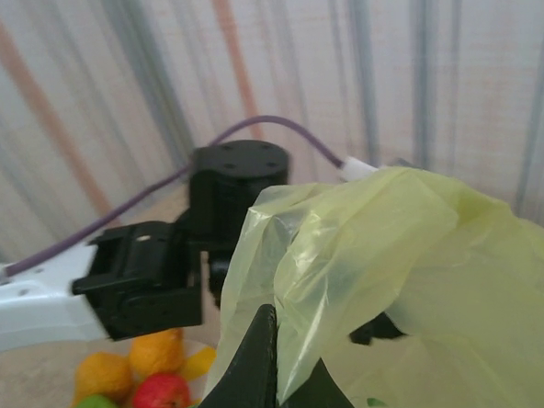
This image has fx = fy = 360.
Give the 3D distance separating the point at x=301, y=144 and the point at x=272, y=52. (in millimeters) around 170 millimetres
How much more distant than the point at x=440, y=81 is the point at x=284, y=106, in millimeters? around 209 millimetres
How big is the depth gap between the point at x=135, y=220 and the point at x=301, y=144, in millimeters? around 178 millimetres
